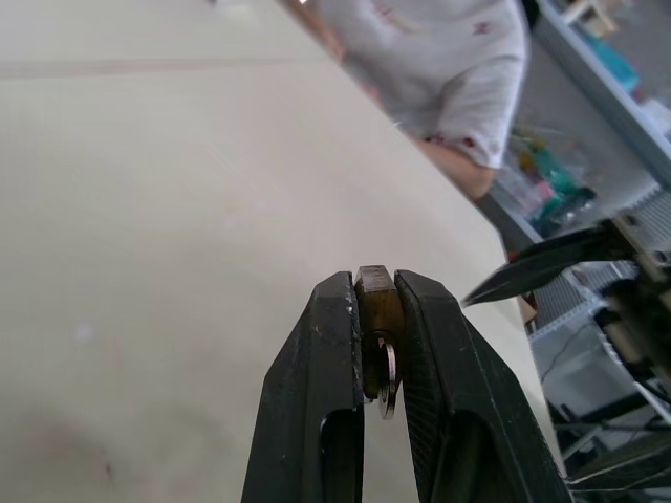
How much more depth does the white shirt near (447, 58) have than the small brass padlock near (373, 303)? Report lengths in cm. about 65.9 centimeters
How far does the point at (517, 34) lie from the point of view of this shot? Report lengths in cm. about 73.7 centimeters
Give me the depth of the point at (448, 122). Report lengths in cm. about 79.1 centimeters
Of the two, the point at (413, 402) and the point at (129, 460), which one is farther back? the point at (129, 460)
how far away is the white shirt near (447, 58) from the small brass padlock near (373, 303)
Report lengths in cm. about 78.0 centimeters
Where along the depth axis is the point at (434, 473), counting from the camera? Report lengths in cm. about 6.4 centimeters
What's the straight distance from the point at (434, 473) over to the point at (463, 123)? Report lengths in cm. about 80.0 centimeters
